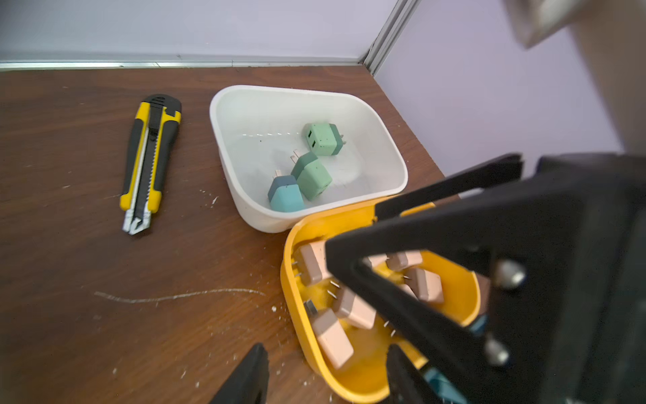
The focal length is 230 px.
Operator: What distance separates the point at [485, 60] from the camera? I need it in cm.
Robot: 42.9 cm
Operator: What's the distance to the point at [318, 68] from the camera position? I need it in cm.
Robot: 47.2 cm
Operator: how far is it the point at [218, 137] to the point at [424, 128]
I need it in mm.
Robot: 493 mm
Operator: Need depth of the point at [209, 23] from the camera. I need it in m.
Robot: 0.327 m
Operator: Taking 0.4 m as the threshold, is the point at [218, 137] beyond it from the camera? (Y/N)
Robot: N
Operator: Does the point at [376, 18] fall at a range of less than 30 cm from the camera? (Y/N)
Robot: N
